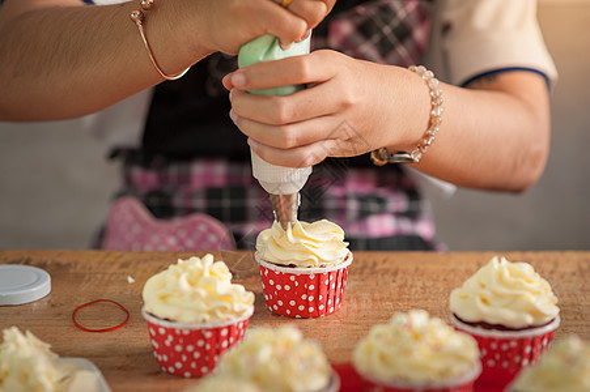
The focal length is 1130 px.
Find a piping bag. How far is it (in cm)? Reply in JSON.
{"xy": [264, 170], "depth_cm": 75.6}
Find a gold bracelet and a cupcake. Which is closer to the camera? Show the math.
Gold bracelet: at (428, 135), depth ≈ 85.3 cm
Cupcake: at (194, 315), depth ≈ 70.2 cm
Comparison: 70.2 < 85.3
Closer to the camera: cupcake
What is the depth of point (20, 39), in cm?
91.0
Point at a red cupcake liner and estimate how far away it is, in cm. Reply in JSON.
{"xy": [192, 344], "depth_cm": 70.2}
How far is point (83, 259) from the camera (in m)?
0.894
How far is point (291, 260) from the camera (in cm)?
79.1
